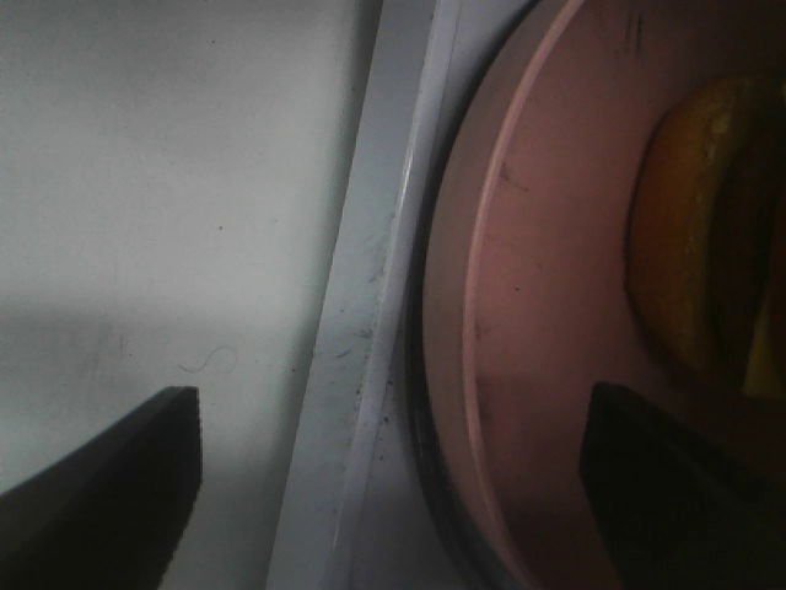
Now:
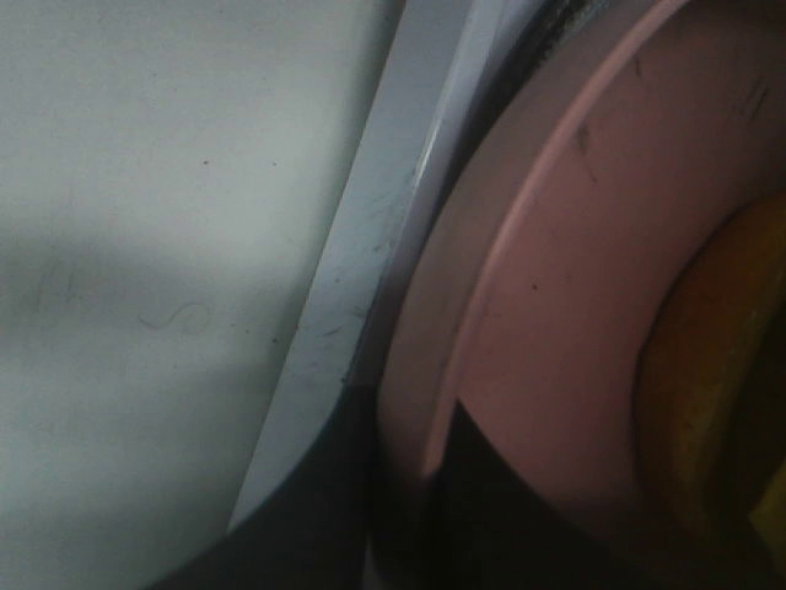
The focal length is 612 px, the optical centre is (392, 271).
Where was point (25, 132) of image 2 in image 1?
[75, 224]
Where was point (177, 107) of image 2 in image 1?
[193, 187]
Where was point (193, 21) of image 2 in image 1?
[199, 116]
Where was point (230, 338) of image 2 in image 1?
[256, 373]
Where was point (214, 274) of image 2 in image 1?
[237, 320]
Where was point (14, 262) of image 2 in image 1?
[75, 331]
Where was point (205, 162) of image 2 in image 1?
[220, 228]
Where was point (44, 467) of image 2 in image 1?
hidden
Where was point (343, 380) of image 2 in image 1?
[357, 393]
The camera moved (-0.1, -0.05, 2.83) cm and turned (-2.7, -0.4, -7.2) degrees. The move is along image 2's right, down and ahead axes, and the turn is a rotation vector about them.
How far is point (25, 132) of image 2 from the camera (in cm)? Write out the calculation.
Match in image 1: (75, 224)
Lens distortion: small
With the camera's turn undone = (75, 224) rotated by (2.7, 0.4, 7.2) degrees = (89, 156)
Shift in x = 89 - 25 = 64 px
Pixels from centre = 89 - 392 = -303 px
Depth = (focal length * move right - pixels from centre * move ahead) / shift = (612 * (-0.1) - (-303) * 2.83) / 64 = (-61.2 - (-857.49)) / 64 = 796.29 / 64 = 12.4 cm
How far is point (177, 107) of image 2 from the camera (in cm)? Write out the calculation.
Match in image 1: (193, 187)
Lens distortion: small
With the camera's turn undone = (193, 187) rotated by (2.7, 0.4, 7.2) degrees = (210, 133)
Shift in x = 210 - 177 = 33 px
Pixels from centre = 210 - 392 = -182 px
Depth = (focal length * move right - pixels from centre * move ahead) / shift = (612 * (-0.1) - (-182) * 2.83) / 33 = (-61.2 - (-515.06)) / 33 = 453.86 / 33 = 13.8 cm
